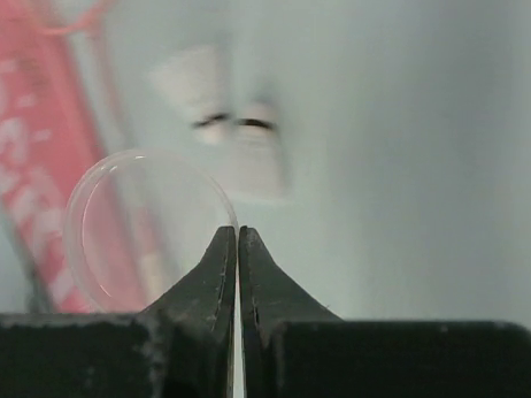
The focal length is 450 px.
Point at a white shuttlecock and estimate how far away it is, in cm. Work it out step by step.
Location: (189, 79)
Opposite edges: (175, 55), (228, 116)
Apparent span = √((228 - 175)² + (116 - 55)²) = 81 px
Physical span ≈ 6.4 cm
Depth = focal length · physical span / apparent span = 450 · 6.4 / 81 = 35.6 cm
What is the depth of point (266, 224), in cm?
36.7
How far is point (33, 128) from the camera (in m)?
0.55
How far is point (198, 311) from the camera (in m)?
0.08
